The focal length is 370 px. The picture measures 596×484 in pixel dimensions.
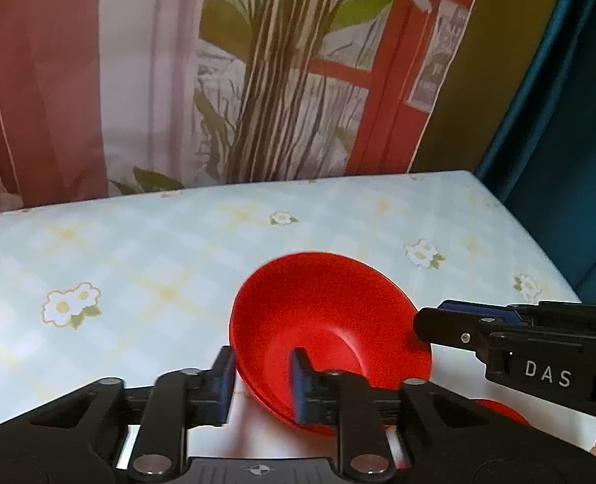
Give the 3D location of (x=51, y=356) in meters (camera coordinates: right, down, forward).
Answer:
(-0.159, 0.073, 0.192)

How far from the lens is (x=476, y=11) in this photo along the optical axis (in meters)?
0.357

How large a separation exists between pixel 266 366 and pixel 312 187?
0.235 metres

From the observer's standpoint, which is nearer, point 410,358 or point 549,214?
point 410,358

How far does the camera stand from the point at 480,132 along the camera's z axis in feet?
1.903

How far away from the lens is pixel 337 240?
0.336m

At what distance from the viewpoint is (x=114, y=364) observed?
0.203 meters

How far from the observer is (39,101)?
0.276 m

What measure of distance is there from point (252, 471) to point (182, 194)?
31.9 cm

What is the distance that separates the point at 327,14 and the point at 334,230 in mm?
215

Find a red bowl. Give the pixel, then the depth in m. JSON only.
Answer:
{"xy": [327, 324], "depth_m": 0.233}

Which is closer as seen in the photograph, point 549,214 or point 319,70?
point 319,70

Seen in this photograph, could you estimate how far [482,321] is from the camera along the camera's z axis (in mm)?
181

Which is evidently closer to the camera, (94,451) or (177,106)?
(94,451)

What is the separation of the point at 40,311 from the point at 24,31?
0.810 ft

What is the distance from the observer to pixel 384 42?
35.4cm

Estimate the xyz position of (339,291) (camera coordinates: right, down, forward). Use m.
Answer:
(0.026, 0.031, 0.232)

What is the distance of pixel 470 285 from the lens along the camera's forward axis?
334mm
